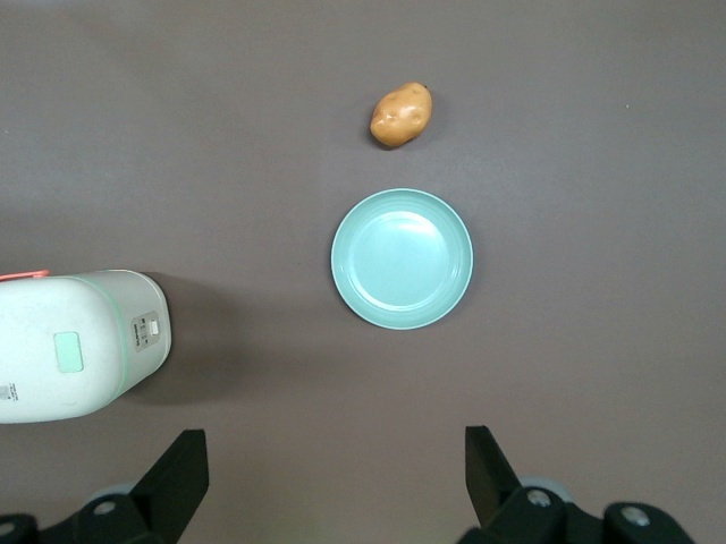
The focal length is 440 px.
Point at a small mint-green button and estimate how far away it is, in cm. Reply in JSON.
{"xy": [69, 356], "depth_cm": 46.8}
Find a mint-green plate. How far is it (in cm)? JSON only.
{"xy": [402, 260], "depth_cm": 62.7}
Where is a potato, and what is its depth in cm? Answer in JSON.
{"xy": [402, 113], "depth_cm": 56.6}
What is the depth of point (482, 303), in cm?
63.8
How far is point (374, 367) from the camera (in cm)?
64.8
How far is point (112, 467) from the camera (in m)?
0.665
